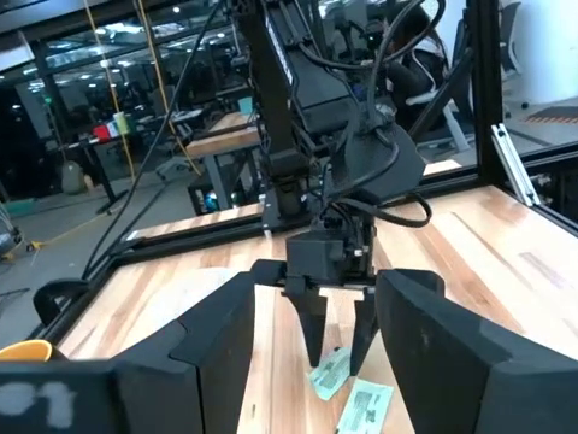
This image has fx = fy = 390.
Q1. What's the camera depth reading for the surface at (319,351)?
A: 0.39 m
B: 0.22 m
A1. A: 0.39 m

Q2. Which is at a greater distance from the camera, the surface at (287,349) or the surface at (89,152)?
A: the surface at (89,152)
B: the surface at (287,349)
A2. A: the surface at (89,152)

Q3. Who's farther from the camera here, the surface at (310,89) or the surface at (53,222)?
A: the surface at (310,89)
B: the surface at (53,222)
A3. B: the surface at (53,222)

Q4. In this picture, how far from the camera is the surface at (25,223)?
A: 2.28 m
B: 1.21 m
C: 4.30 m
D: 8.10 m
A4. C: 4.30 m

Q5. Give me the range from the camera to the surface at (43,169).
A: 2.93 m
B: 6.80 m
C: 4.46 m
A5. C: 4.46 m

